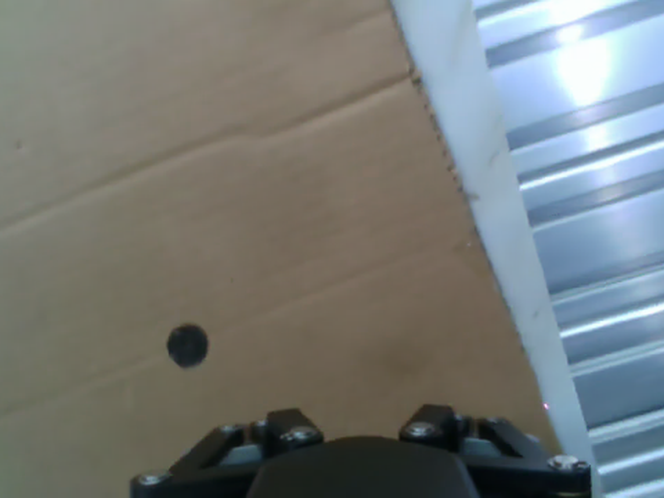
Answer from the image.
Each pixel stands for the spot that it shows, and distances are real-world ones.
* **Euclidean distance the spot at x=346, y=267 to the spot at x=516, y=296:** 88 millimeters
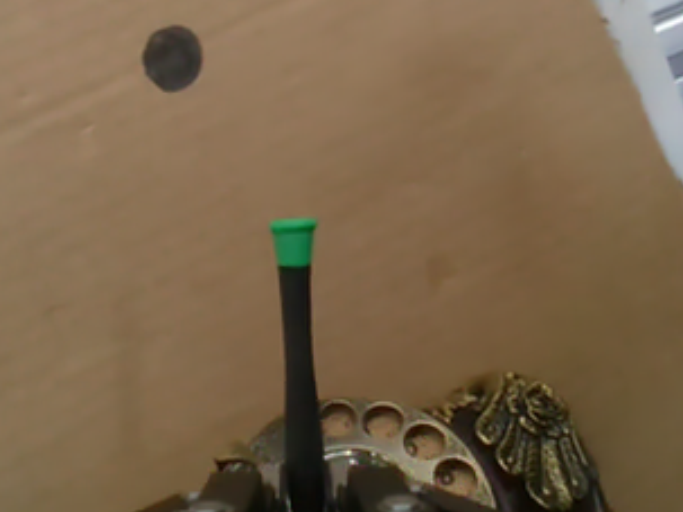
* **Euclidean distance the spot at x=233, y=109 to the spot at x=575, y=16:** 138 millimeters
